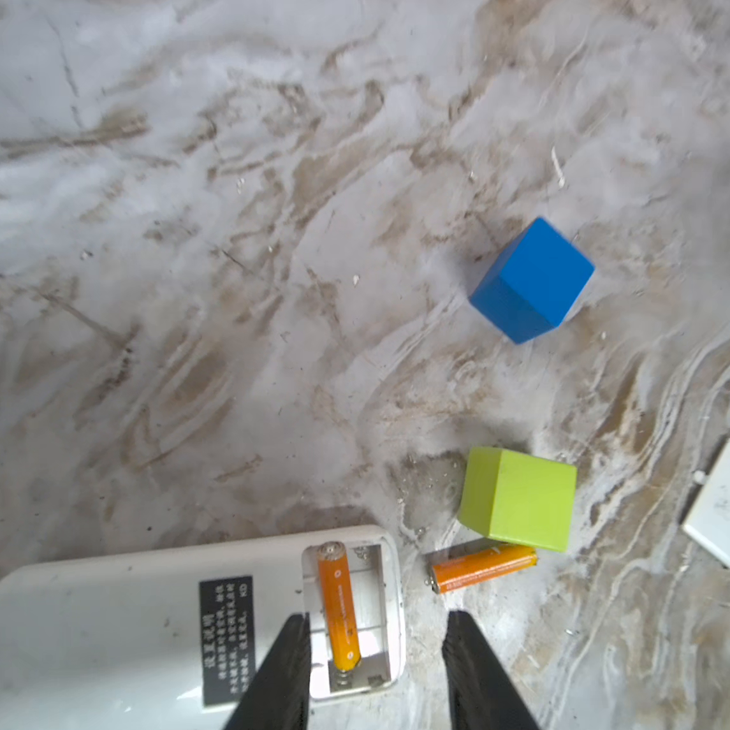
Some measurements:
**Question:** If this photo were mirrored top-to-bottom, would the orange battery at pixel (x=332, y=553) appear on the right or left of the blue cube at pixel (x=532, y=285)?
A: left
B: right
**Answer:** A

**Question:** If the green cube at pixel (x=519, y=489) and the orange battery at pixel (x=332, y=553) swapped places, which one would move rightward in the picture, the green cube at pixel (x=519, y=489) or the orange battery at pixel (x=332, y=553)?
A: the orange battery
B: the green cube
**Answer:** A

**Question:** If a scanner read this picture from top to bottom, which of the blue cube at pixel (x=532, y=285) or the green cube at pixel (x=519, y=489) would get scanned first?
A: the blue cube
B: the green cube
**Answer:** A

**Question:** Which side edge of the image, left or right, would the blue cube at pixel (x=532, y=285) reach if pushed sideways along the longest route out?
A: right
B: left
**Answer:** B

